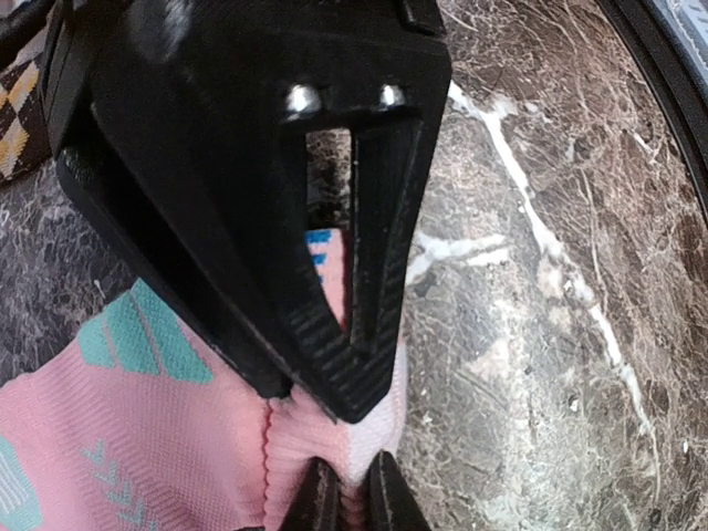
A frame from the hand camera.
Does the camera see point (443, 337) at a greater distance than point (114, 218)?
Yep
Which one is deeper in the image, point (445, 215) or point (358, 503)?
Point (445, 215)
Give me the range from the camera to point (538, 284). Give it in mm. Roughly is fine.
115 millimetres
Find the depth of point (245, 449). Give it in mm. Roughly is fine.
100 millimetres
If I'm looking through this camera, how far away is point (441, 318)? Give it in mm. Roughly is fine.
115 millimetres
If I drew a straight line from point (358, 503) to point (114, 218), how long would it be? Give it in mm. Roughly is fine.
84 millimetres
